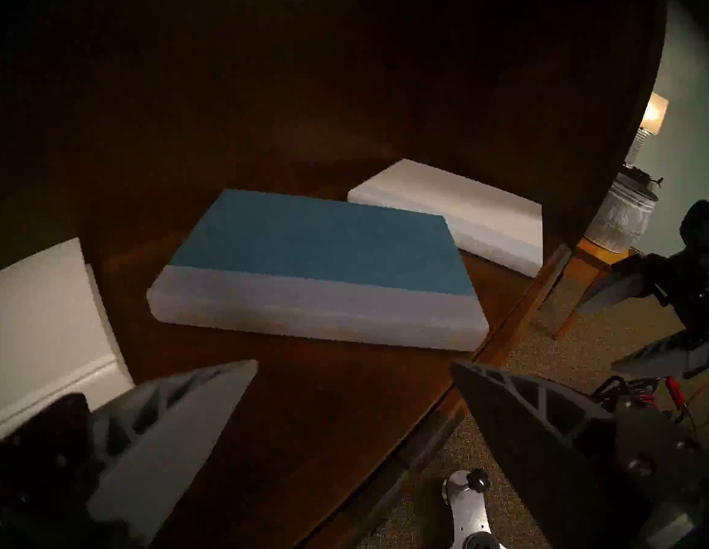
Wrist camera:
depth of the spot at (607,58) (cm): 28.9
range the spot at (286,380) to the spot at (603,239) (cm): 140.7
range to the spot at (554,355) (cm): 123.2
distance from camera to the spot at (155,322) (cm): 20.5
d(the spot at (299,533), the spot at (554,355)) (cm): 146.4
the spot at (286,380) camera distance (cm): 18.7
